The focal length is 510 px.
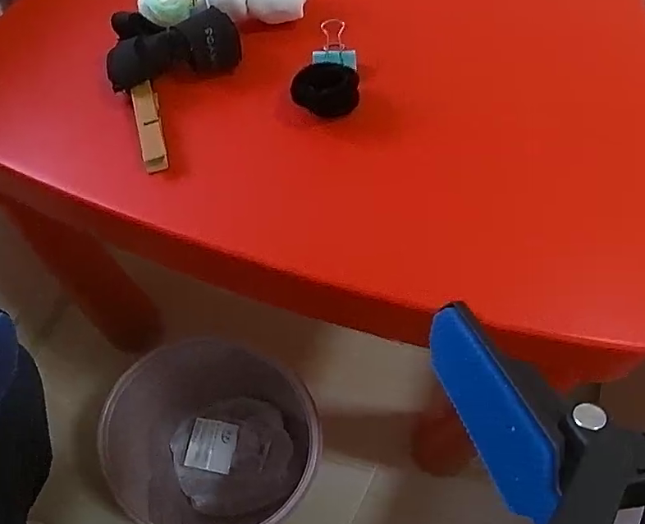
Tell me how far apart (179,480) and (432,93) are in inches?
21.00

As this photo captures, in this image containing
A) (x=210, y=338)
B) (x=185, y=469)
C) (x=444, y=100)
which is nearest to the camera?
(x=444, y=100)

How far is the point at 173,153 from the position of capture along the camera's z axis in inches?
10.13

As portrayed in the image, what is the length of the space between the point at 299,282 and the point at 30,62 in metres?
0.261

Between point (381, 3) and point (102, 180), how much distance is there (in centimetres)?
21.6

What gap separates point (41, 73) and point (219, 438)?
46.1 cm

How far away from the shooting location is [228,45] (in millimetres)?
262

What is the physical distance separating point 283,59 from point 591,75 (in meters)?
0.199

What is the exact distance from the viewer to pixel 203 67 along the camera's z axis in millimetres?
268

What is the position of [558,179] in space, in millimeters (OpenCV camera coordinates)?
(124, -37, 241)

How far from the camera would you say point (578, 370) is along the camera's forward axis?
0.223 metres

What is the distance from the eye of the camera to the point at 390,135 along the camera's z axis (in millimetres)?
257

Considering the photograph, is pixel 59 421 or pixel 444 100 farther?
pixel 59 421

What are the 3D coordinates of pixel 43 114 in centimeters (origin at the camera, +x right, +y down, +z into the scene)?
(-17.6, -9.1, 27.6)

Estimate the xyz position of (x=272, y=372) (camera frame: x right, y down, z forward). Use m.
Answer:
(-0.047, 0.113, 0.507)

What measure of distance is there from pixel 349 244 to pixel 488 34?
0.583 ft

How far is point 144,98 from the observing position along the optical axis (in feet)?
0.853

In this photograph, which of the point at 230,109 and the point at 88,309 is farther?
the point at 88,309

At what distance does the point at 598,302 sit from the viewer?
0.211 meters

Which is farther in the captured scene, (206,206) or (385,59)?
(385,59)

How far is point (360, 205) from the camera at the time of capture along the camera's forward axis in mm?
238

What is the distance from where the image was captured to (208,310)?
72.2cm

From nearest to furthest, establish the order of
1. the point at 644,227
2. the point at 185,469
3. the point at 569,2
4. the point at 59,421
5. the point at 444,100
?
1. the point at 644,227
2. the point at 444,100
3. the point at 569,2
4. the point at 185,469
5. the point at 59,421
